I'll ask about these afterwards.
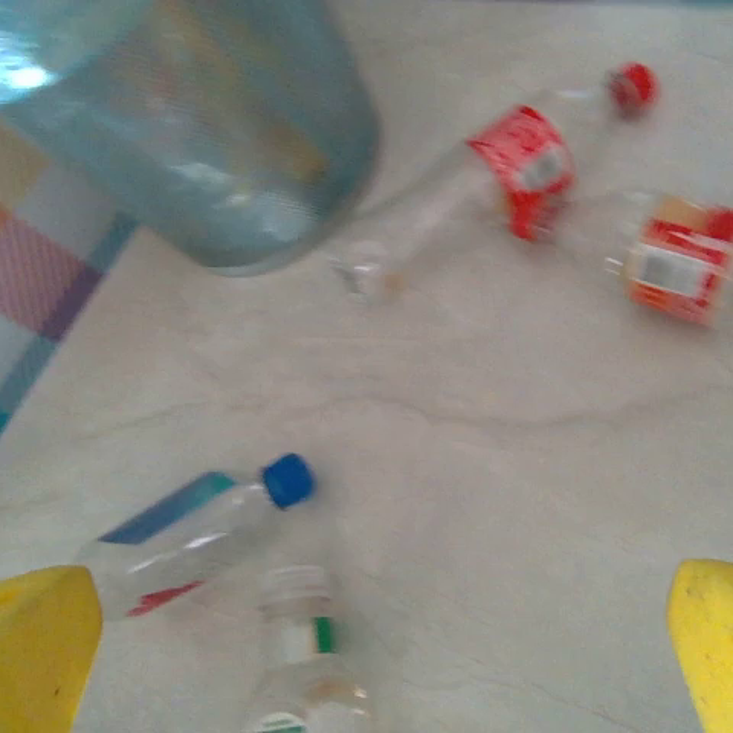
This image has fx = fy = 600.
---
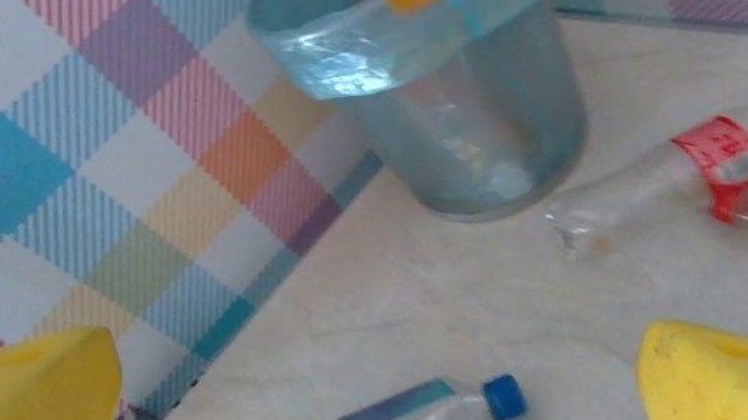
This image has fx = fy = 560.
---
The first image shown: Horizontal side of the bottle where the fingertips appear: right
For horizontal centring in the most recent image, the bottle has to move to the left.
